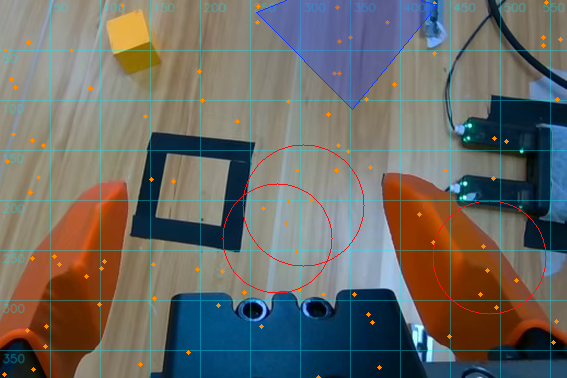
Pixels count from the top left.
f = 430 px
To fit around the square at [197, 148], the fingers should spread 10.0 centimeters.
